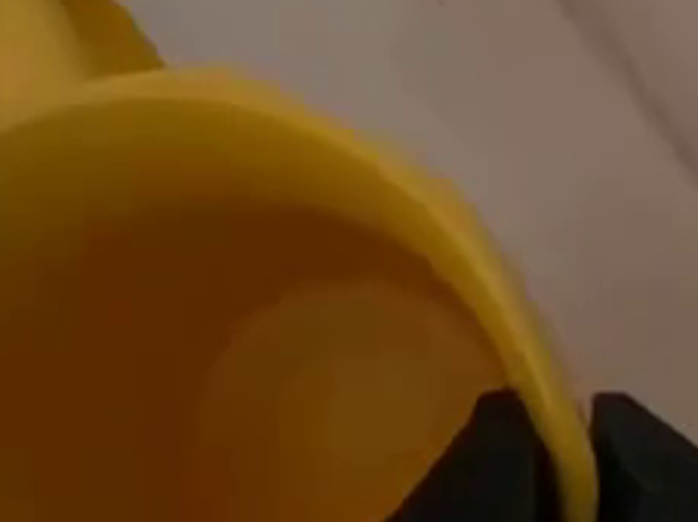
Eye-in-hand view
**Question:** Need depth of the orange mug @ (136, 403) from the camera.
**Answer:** 0.138 m

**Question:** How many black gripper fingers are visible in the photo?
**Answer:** Two black gripper fingers are visible.

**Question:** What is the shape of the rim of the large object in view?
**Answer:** The rim is curved, like part of a circle.

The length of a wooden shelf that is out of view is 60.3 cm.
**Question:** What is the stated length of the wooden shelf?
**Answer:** 60.3 cm

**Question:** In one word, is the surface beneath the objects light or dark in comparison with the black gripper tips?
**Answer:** Light

